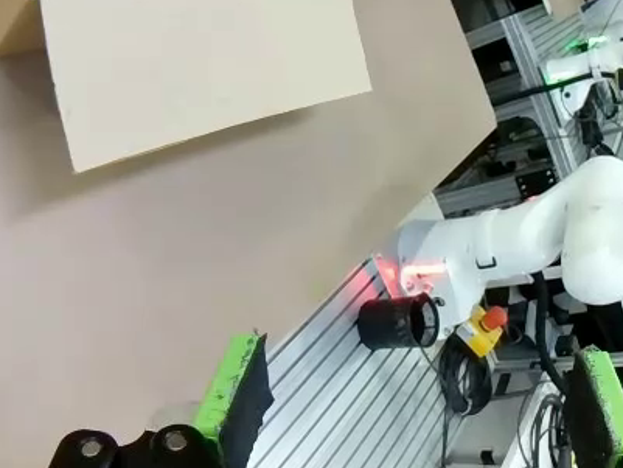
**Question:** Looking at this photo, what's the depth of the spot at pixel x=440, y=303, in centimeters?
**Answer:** About 93.1 cm

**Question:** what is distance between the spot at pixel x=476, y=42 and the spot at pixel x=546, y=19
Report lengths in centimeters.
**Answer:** About 35.0 cm

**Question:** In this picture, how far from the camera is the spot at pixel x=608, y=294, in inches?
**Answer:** About 26.8 in

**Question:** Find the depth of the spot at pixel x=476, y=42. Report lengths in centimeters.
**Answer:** About 174.5 cm

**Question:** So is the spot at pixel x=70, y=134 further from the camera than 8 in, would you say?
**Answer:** Yep

